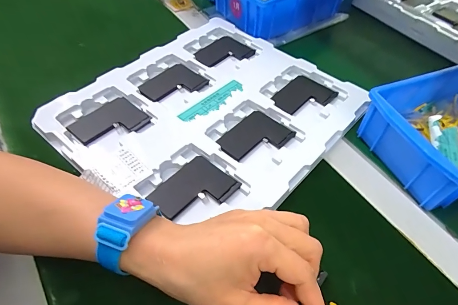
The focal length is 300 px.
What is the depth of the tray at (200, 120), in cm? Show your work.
Edges: (33, 127), (367, 92)
Actual size ≈ 41.1 cm
Size in pixels = √((367 − 33)² + (127 − 92)²) = 336 px
Distance = focal length × actual size ÷ size in pixels = 300 × 41.1 ÷ 336 = 36.7 cm
